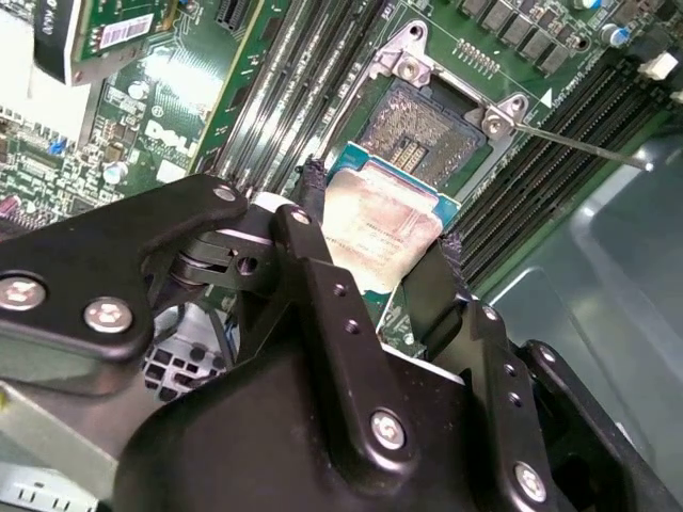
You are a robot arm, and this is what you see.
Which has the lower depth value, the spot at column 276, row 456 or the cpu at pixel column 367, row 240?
spot at column 276, row 456
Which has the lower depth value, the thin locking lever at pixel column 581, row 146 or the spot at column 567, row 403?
spot at column 567, row 403
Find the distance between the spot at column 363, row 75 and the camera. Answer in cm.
18.1
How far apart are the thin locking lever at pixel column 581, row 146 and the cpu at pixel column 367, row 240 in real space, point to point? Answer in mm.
83
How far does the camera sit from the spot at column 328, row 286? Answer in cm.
8.4
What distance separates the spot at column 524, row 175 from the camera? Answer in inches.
8.0
